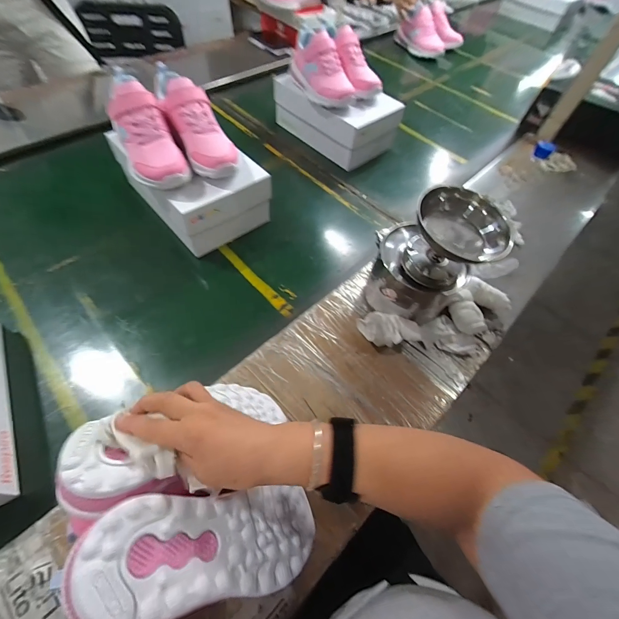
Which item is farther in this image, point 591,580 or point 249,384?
point 249,384

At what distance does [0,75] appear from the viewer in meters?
0.958

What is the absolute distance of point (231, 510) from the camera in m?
0.287

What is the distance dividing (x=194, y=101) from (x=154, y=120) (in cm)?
7.9

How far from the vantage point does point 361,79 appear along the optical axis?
0.751m

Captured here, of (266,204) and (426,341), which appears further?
(266,204)

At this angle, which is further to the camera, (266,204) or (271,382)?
(266,204)

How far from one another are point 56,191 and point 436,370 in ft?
2.885

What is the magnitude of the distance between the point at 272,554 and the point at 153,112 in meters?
0.648

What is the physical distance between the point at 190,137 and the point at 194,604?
2.049ft

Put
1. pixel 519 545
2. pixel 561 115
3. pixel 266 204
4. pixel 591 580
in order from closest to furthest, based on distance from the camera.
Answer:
pixel 591 580
pixel 519 545
pixel 266 204
pixel 561 115

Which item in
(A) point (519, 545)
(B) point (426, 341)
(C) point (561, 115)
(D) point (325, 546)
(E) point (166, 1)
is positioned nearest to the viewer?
(A) point (519, 545)

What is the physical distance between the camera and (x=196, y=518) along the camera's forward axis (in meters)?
0.264

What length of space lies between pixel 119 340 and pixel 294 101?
28.30 inches

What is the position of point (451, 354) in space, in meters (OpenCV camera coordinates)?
(0.241, 0.076, 0.524)

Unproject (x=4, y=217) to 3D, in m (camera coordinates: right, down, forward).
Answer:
(-0.628, -0.190, 0.636)

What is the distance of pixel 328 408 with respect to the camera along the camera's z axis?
45.3cm

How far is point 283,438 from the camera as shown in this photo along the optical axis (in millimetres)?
275

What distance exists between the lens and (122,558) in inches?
8.54

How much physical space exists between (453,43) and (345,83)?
99.7 cm

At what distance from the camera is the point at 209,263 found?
625mm

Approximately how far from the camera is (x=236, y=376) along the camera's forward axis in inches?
18.35

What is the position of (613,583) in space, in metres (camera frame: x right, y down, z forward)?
(0.158, 0.142, 0.160)
